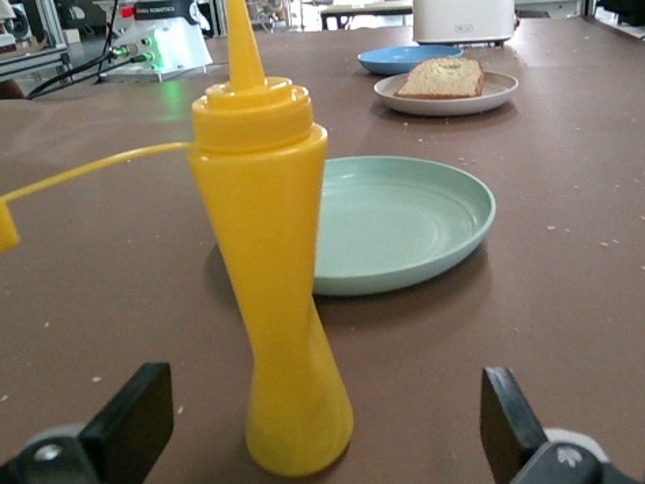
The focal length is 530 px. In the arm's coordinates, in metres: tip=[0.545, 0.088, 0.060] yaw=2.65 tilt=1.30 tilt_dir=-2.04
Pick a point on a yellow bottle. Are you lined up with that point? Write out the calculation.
Yellow bottle: at (258, 152)
Going straight down, the gripper lands: below the image
Error right in the image ≈ -0.016 m
Error up in the image ≈ 0.021 m
Image right, in the arm's axes = (cos(yaw), sin(yaw)) = (cos(2.65), sin(2.65)) = (-0.882, 0.472)
Image up, in the arm's axes = (-sin(yaw), cos(yaw)) = (-0.472, -0.882)
Move = error right × image right + error up × image up = -0.016 × (-0.882, 0.472) + 0.021 × (-0.472, -0.882) = (0.004, -0.026) m
Target = tip + move = (0.545, 0.088) + (0.004, -0.026) = (0.549, 0.062) m
Distance to move = √(0.004² + (-0.026)²) = 0.026 m
Lined up (within 0.02 m)? 0.026 ≥ 0.02, so no
